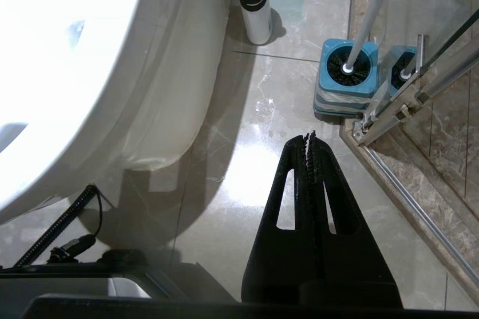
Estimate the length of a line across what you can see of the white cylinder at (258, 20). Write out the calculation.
Physical size ≈ 6.1 cm
Opposite edges: (244, 23), (271, 18)
Size in pixels = √((271 − 244)² + (23 − 18)²) = 27 px
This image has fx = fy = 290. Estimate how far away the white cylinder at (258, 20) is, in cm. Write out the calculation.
Depth = focal length × physical size ÷ size in pixels = 290 × 6.1 ÷ 27 = 65.5 cm
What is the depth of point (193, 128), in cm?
64.1
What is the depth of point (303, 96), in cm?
68.1
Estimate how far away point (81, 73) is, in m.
0.266
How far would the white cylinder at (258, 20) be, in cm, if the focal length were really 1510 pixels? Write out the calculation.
Depth = focal length × physical size ÷ size in pixels = 1510 × 6.1 ÷ 27 = 341.1 cm
